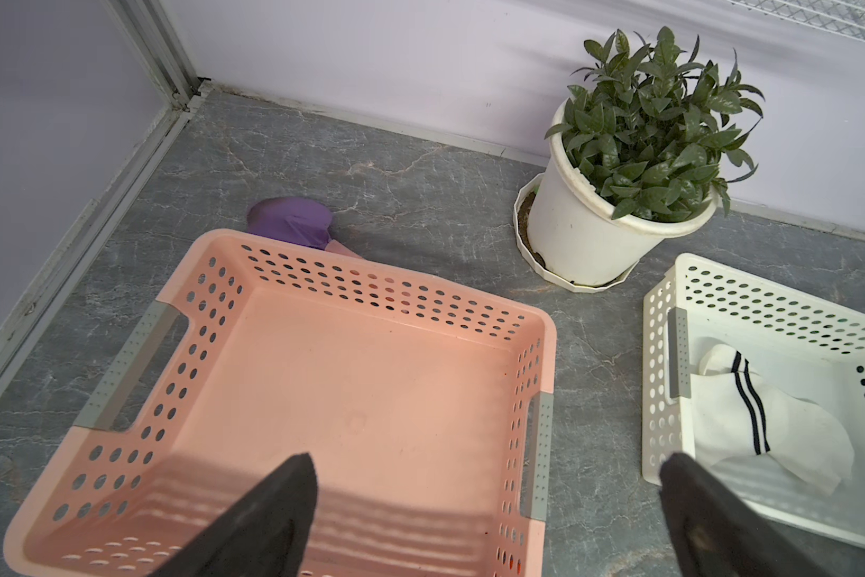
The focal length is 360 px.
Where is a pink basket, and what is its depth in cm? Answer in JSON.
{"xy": [376, 276], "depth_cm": 30.8}
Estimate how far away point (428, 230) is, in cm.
42.4
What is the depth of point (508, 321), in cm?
32.7
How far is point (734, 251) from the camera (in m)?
0.508
